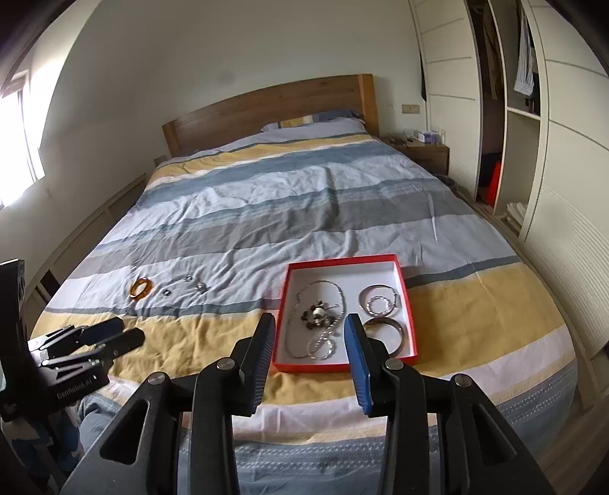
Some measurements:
Query: Is the surface at (x=249, y=425) less than 0.1 m away from where the picture was taken? Reply YES or NO.
Result: NO.
Query: From the camera's viewpoint, is the surface at (x=160, y=151) closer in than the surface at (x=483, y=273)? Reply YES or NO.
Result: NO.
Query: Work out how far the surface at (x=431, y=240) is from the surface at (x=435, y=361). Roughly is fine.
Result: 0.28 m.
Query: Distance of the surface at (x=435, y=361) from the lens? Roughly is fine.
Result: 0.28 m.
Query: what is distance of the surface at (x=431, y=240) to the camera
Roughly is fine.
Result: 0.47 m.
Query: I'm trying to tell which is farther from the camera, the surface at (x=179, y=150) or the surface at (x=287, y=278).
Result: The surface at (x=179, y=150).
